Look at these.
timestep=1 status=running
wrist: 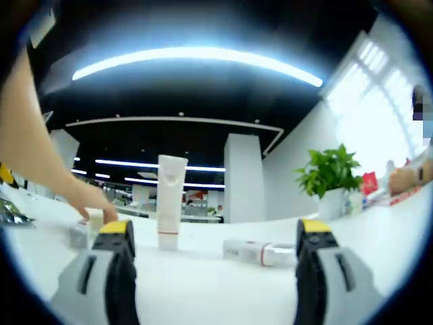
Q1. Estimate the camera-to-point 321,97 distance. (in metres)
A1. Somewhere near 1.85 meters.

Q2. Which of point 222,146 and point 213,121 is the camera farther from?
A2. Point 222,146 sits farther back.

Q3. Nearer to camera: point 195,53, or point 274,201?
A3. Point 195,53, by the look of it.

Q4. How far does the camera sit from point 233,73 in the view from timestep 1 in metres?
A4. Approximately 1.79 meters.

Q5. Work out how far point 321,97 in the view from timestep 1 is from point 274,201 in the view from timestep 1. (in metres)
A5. About 2.40 meters.

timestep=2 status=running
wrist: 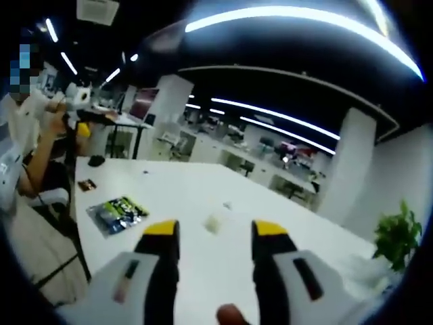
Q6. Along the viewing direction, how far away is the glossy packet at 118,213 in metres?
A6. 0.31 meters or so.

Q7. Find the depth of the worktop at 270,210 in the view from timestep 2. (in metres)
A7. The worktop at 270,210 in the view from timestep 2 sits about 0.74 meters away.

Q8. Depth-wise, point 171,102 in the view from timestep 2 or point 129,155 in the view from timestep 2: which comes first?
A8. It looks like point 129,155 in the view from timestep 2 is nearer.

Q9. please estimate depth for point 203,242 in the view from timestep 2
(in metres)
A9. It's roughly 0.39 meters from the lens.

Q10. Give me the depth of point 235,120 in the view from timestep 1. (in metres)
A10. Its depth is about 2.64 meters.

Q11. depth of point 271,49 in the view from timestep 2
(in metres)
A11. Around 1.53 meters.

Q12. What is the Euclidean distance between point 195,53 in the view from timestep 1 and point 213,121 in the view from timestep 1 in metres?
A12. Around 1.33 meters, point to point.

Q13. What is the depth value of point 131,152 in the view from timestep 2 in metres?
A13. Somewhere near 2.13 meters.

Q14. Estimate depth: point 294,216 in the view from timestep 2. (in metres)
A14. Maybe 0.74 meters.

